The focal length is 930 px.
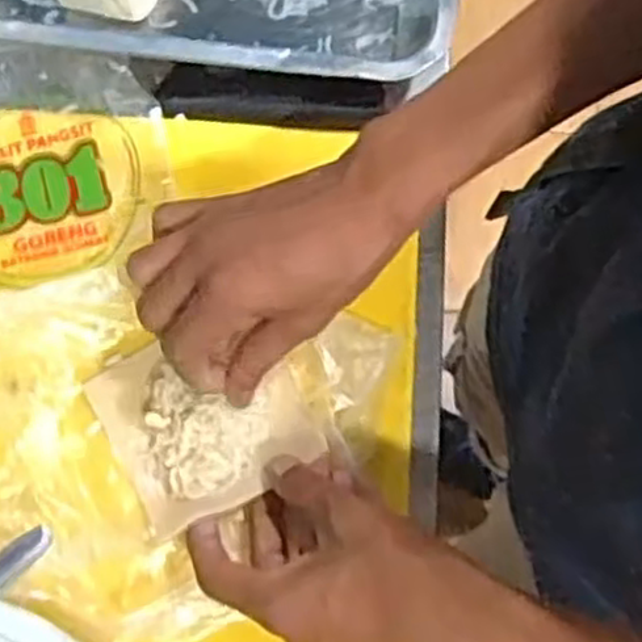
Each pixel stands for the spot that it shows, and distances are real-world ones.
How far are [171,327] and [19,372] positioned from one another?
10.7 centimetres

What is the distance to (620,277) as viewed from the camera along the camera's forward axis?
0.413 m

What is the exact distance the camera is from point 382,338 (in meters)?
0.488

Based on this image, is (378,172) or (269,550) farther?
(269,550)

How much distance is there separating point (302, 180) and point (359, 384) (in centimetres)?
11.5

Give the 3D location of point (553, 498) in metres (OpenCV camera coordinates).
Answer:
(0.115, 0.087, 0.471)

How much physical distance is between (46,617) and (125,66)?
28.5 centimetres

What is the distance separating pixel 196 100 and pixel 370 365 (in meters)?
0.178

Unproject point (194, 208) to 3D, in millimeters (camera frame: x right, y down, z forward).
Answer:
(-60, -54, 439)

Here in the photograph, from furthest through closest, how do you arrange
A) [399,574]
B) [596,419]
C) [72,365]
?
1. [72,365]
2. [596,419]
3. [399,574]

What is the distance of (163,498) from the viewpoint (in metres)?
0.472

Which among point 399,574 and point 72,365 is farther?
point 72,365

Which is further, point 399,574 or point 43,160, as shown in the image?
point 43,160

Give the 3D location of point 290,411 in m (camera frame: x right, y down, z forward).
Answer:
(-0.015, 0.046, 0.479)

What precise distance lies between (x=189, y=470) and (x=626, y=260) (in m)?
0.229

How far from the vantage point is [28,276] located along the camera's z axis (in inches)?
19.43

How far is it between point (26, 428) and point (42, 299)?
6.5 centimetres

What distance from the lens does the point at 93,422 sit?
481 millimetres

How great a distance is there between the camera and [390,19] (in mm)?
538

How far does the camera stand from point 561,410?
45.5 cm

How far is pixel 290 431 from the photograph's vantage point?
1.562 feet

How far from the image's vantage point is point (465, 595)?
364mm

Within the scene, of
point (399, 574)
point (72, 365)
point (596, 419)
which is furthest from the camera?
point (72, 365)
